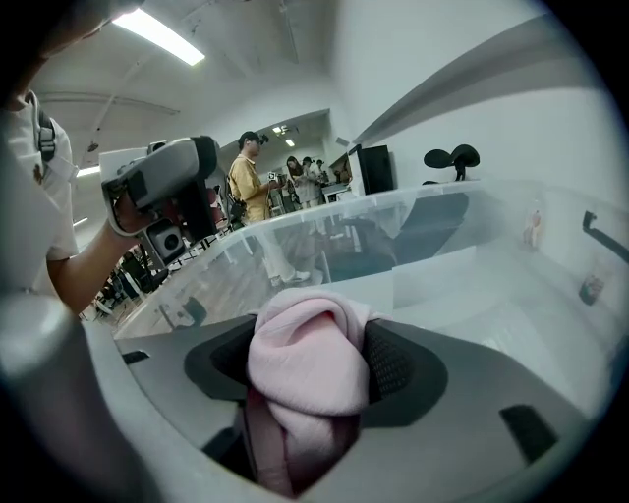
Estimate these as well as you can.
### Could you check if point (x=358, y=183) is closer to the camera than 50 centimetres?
no

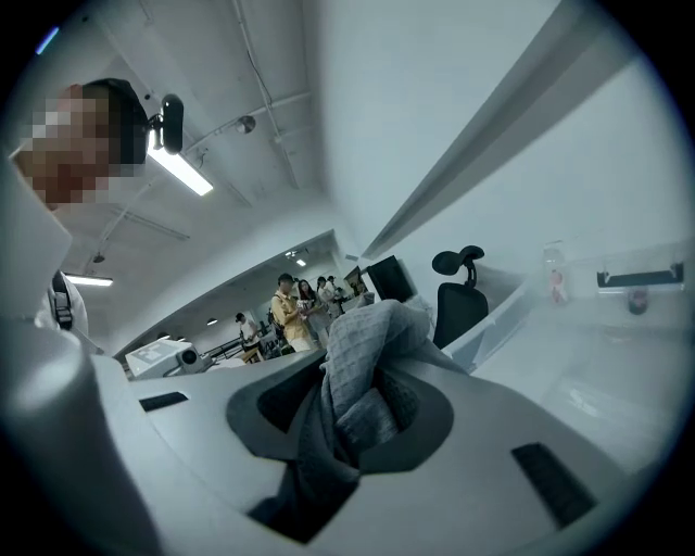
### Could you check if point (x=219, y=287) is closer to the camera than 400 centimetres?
yes

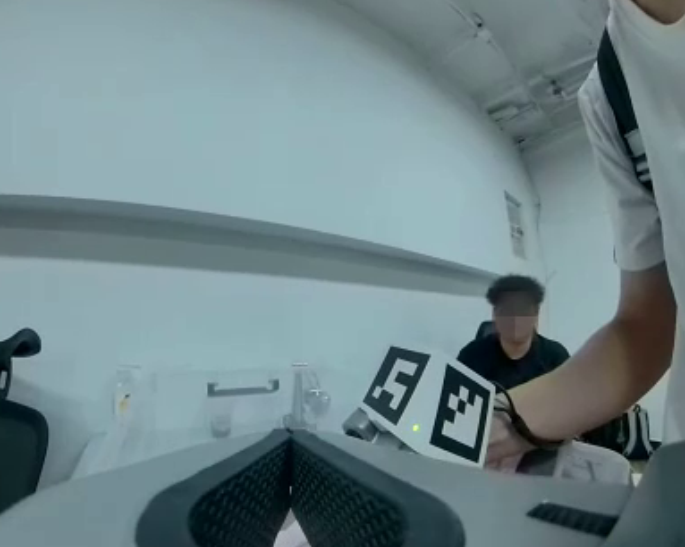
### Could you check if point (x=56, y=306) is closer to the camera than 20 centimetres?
no

